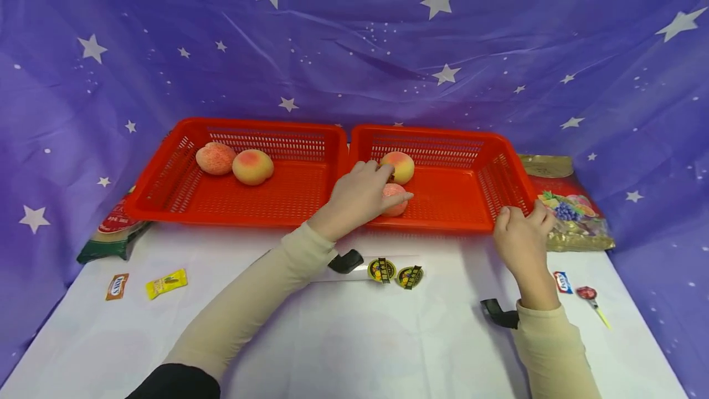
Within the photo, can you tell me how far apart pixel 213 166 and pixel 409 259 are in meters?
0.45

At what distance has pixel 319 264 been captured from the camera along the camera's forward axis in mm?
298

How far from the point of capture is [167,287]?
16.53 inches

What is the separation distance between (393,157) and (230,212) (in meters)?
0.37

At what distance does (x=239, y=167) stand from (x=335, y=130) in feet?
0.70

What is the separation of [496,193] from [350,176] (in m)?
0.37

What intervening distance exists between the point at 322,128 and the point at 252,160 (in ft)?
0.53

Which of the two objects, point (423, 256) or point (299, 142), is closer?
point (423, 256)

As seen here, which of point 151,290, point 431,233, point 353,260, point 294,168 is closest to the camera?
point 353,260

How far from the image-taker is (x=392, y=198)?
382mm

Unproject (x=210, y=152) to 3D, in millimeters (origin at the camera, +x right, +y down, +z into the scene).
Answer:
(-291, -107, 514)

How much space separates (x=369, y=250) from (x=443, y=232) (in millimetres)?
169

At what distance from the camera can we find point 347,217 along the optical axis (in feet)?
1.03

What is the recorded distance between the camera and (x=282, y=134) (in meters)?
0.56

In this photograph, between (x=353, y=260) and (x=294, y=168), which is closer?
(x=353, y=260)

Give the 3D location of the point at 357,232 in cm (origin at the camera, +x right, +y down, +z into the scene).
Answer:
(0.9, 7.4, 51.7)

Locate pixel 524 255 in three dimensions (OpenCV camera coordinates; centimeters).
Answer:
(24.4, 8.9, 36.1)

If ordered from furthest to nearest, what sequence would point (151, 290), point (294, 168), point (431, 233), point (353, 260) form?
point (294, 168) → point (431, 233) → point (151, 290) → point (353, 260)

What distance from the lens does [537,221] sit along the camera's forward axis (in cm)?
40.2

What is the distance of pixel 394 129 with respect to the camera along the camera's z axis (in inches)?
22.54

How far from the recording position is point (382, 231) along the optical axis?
0.52 m

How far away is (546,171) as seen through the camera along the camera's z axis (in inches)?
23.20

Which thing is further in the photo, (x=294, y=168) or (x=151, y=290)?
(x=294, y=168)
